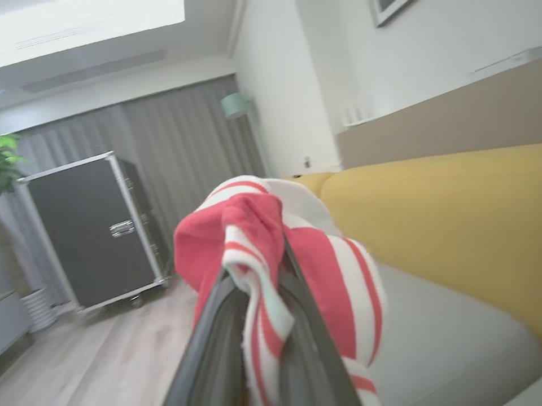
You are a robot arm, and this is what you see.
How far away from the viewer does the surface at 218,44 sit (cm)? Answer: 344.4
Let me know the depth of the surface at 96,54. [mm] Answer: 2771
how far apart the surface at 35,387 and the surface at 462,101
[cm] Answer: 262.8
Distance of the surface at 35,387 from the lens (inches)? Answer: 58.5
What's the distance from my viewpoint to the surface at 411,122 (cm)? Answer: 126.8
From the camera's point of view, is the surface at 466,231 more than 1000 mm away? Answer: No
